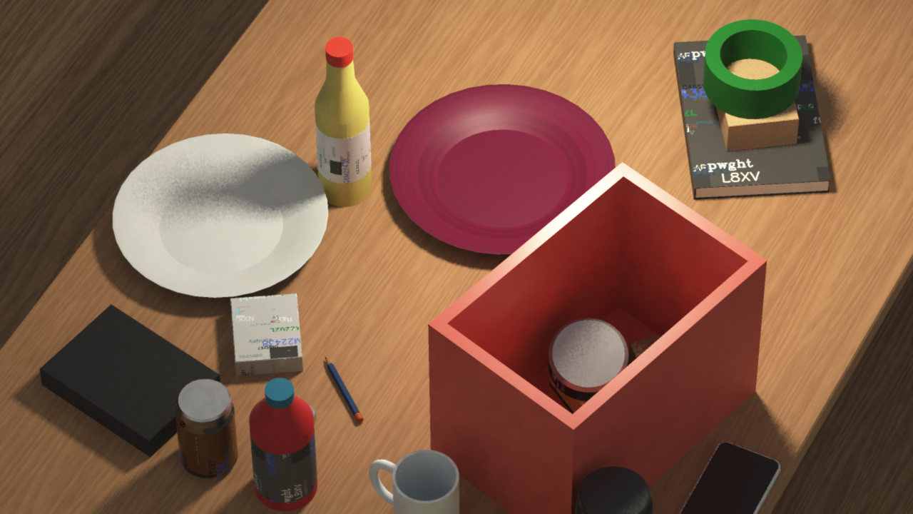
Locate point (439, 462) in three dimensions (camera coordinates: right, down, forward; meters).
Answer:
(-0.018, 0.214, 3.953)

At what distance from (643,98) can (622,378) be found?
62.5 centimetres

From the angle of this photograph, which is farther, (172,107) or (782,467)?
(172,107)

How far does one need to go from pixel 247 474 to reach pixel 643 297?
474mm

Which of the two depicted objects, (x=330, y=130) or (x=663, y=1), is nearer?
(x=330, y=130)

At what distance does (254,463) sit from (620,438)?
0.39 meters

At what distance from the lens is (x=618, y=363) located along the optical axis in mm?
4030

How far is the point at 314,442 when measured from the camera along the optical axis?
3.97m

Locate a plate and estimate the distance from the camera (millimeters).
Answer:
[496, 165], 4318 millimeters

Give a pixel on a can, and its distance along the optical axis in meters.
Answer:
(586,357), 4.034 meters

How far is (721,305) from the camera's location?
3916 mm

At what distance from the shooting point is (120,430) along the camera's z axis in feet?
13.34

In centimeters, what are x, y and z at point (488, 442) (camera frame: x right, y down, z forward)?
(3.4, 19.3, 395.0)

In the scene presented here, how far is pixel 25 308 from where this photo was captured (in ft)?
16.39

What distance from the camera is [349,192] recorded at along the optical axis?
4.27 metres

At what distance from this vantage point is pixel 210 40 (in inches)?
208.86

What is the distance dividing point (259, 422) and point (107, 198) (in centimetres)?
124.6

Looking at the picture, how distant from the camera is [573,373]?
402.7 centimetres

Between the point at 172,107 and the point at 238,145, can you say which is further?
the point at 172,107
